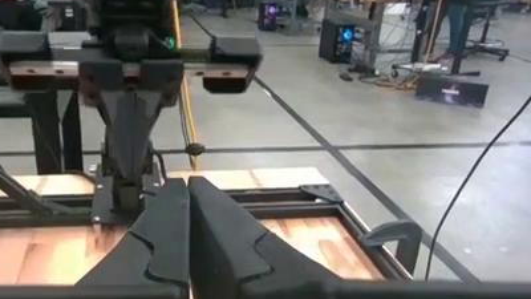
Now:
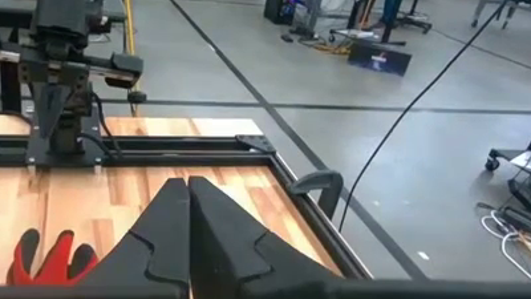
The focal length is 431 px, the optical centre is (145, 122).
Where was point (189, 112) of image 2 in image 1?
[249, 160]
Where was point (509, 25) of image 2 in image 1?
out of view
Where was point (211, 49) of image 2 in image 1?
[267, 94]
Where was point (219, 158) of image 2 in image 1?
[284, 210]
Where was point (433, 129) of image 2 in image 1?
[525, 164]
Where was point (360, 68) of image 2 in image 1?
[430, 103]
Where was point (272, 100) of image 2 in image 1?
[336, 142]
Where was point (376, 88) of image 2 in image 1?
[451, 123]
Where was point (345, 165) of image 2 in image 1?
[425, 209]
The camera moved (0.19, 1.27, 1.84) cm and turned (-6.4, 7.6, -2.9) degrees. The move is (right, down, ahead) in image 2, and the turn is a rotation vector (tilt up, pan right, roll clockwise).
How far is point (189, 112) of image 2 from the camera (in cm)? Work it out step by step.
In image 1: (249, 160)
Lens distortion: small
Corrected for the turn = (249, 160) rotated by (6.4, -7.6, 2.9) degrees = (189, 115)
Shift in y = 115 - 112 = 3 px, too small to triangulate
Depth by eye ≈ 296.9 cm
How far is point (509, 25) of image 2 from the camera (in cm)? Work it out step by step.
In image 1: out of view, so can't triangulate
Depth by eye ≈ 602.8 cm
